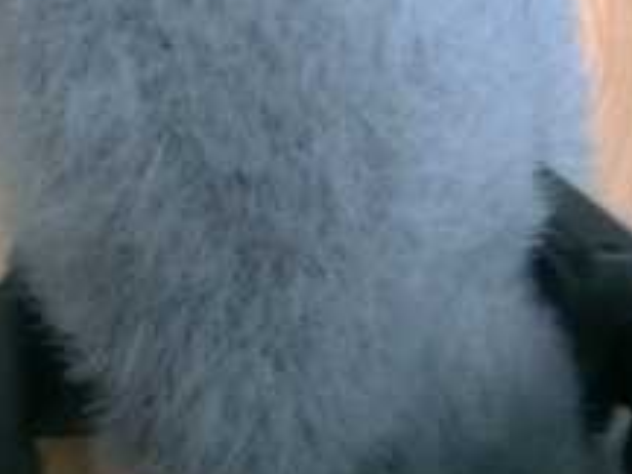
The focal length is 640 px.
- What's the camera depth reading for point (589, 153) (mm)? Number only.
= 146
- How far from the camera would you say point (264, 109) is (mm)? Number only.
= 70
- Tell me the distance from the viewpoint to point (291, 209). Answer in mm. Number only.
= 71
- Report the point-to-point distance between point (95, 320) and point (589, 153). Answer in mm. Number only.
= 118
